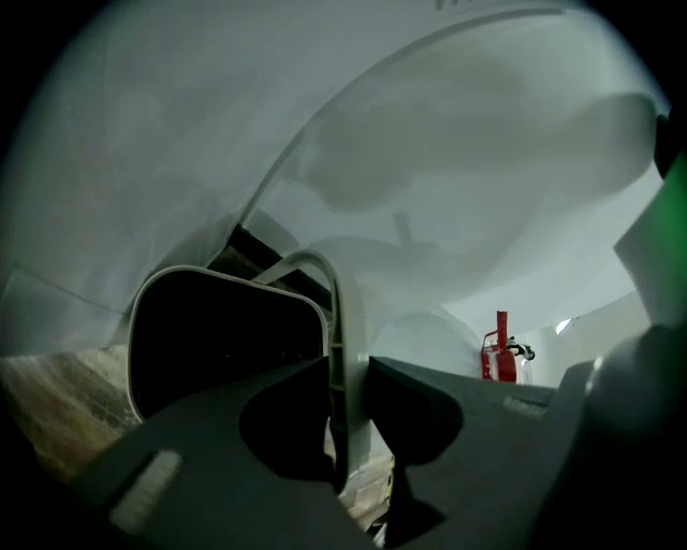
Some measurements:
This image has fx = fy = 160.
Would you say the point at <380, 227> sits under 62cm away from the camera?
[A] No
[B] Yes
B
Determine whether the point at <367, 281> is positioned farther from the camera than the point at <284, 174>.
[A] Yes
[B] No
A
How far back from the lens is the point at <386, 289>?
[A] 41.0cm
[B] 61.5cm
A
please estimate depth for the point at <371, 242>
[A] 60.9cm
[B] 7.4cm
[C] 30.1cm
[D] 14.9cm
C
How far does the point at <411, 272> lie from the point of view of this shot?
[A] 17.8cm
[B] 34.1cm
B
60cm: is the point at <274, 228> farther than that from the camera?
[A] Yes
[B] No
B
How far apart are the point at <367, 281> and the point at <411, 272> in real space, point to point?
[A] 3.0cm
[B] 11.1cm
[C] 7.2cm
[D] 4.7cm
B
